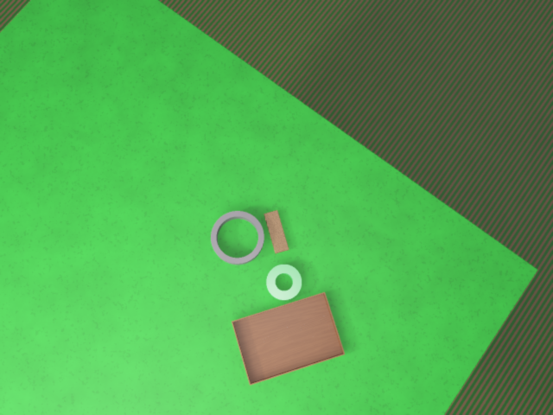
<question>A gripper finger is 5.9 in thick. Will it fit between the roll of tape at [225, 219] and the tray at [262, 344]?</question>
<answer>no</answer>
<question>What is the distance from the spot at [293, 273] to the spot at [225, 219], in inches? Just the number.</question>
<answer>6.2</answer>
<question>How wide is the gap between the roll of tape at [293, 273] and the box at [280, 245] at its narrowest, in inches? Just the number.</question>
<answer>0.9</answer>
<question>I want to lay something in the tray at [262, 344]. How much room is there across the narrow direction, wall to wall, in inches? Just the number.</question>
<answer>4.3</answer>
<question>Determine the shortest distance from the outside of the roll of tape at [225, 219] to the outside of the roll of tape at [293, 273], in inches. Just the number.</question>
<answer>1.4</answer>
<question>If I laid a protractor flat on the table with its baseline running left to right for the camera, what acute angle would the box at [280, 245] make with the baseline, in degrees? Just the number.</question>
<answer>74</answer>
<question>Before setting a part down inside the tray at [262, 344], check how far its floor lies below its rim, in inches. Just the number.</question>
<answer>0.6</answer>
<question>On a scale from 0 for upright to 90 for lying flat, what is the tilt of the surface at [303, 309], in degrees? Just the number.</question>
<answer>90</answer>
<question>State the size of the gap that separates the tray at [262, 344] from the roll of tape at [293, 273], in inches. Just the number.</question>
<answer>0.3</answer>
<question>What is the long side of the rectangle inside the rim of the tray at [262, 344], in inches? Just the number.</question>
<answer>6.7</answer>
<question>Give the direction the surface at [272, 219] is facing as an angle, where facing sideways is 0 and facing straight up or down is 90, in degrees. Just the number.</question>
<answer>90</answer>
